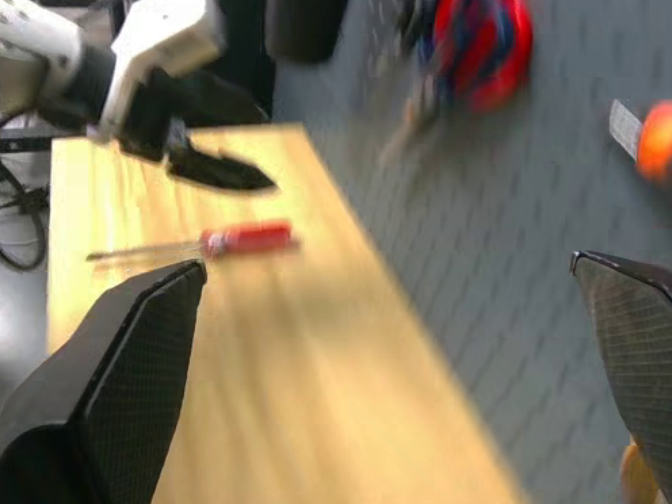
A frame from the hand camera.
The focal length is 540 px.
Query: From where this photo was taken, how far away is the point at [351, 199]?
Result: 21.8in
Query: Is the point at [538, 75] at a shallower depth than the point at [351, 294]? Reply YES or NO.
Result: YES
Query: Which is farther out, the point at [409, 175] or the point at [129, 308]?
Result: The point at [409, 175]
